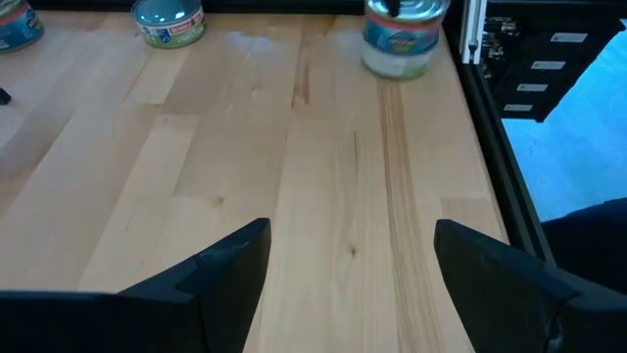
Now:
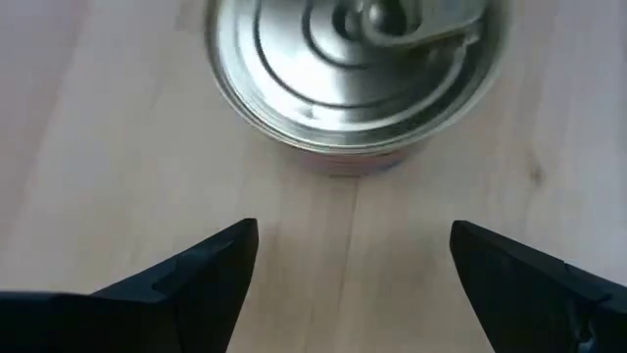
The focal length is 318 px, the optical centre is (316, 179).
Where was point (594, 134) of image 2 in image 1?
[379, 232]
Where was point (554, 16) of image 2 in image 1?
[358, 179]
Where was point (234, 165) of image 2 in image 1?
hidden
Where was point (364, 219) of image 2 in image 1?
[271, 284]
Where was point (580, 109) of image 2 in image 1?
[372, 221]
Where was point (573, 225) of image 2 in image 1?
[372, 275]
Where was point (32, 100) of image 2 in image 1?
[82, 238]
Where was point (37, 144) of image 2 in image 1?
[83, 262]
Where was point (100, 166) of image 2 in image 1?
[122, 271]
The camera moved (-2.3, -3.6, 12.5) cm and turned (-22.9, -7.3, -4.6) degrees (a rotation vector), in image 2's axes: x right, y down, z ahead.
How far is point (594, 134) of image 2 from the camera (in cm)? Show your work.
Match in image 1: (379, 232)
Lens distortion: small
With the camera's turn undone = (379, 232) rotated by (22.9, 7.3, 4.6) degrees = (424, 110)
Shift in x = 424 - 594 = -170 px
Pixels from centre = 424 - 316 = 108 px
Depth = (focal length · move right - pixels from centre · move ahead) / shift = (318 · (-2.3) - 108 · 12.5) / (-170) = (-731.4 - 1350) / (-170) = -2081.4 / (-170) = 12.2 cm
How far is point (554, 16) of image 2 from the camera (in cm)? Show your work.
Match in image 1: (358, 179)
Lens distortion: small
With the camera's turn undone = (358, 179) rotated by (22.9, 7.3, 4.6) degrees = (411, 48)
Shift in x = 411 - 554 = -143 px
Pixels from centre = 411 - 316 = 95 px
Depth = (focal length · move right - pixels from centre · move ahead) / shift = (318 · (-2.3) - 95 · 12.5) / (-143) = (-731.4 - 1187.5) / (-143) = -1918.9 / (-143) = 13.4 cm
